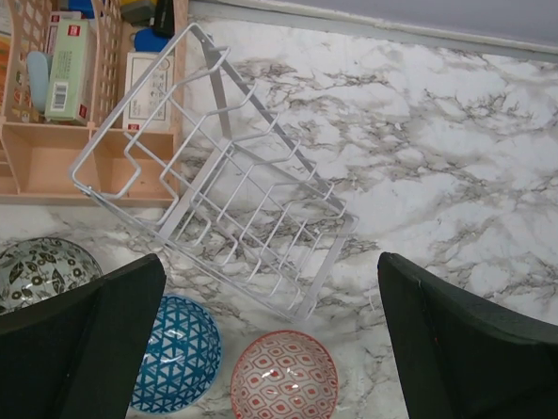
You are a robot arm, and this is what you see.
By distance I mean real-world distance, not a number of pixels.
**how far the point at (403, 303) from the point at (419, 181)
Answer in a sentence.**
The Euclidean distance from the point at (403, 303) to the point at (419, 181) measures 45.3 centimetres.

**how far the point at (408, 2) from the point at (476, 238)
Answer in a sentence.**
The Euclidean distance from the point at (408, 2) to the point at (476, 238) measures 36.9 centimetres.

**how far the point at (207, 178) from the point at (54, 48)
Answer in a sentence.**
The Euclidean distance from the point at (207, 178) to the point at (54, 48) measures 22.5 centimetres.

**How much distance separates the camera from the point at (403, 303)? Answer in a sentence.**
The distance between the lens and the point at (403, 303) is 11.8 centimetres.

**How far off is the point at (408, 2) from whoever took this picture? Answer in a sentence.**
The camera is separated from the point at (408, 2) by 55.3 centimetres.

**Could you estimate how far the point at (476, 238) is from the camera? Answer in a sentence.**
The point at (476, 238) appears at a camera distance of 53.3 centimetres.

**Tell me how far into the scene the point at (419, 181) sits, measured from the camera. Answer in a sentence.**
The camera sees the point at (419, 181) at a depth of 53.4 centimetres.

